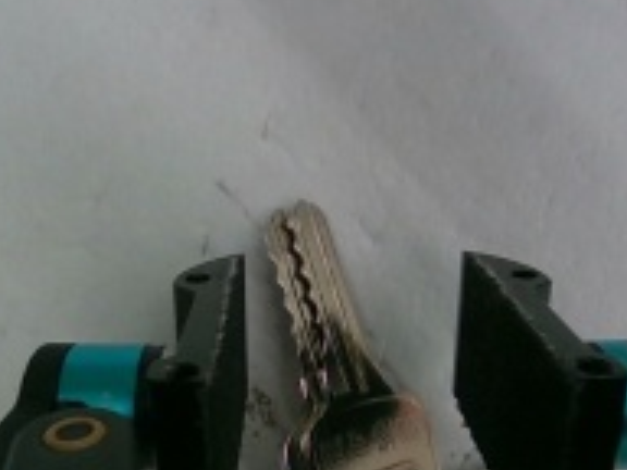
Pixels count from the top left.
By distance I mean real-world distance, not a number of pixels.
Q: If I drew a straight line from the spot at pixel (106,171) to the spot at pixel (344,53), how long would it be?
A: around 4.4 cm
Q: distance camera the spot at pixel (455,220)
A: around 11.9 cm
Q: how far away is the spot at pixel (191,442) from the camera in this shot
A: around 6.9 cm
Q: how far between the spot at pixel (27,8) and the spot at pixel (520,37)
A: around 8.1 cm
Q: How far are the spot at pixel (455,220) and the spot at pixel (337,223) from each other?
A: around 2.0 cm
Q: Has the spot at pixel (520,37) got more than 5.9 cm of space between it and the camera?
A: yes
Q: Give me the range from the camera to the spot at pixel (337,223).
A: around 11.8 cm
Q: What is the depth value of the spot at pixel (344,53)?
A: around 11.9 cm
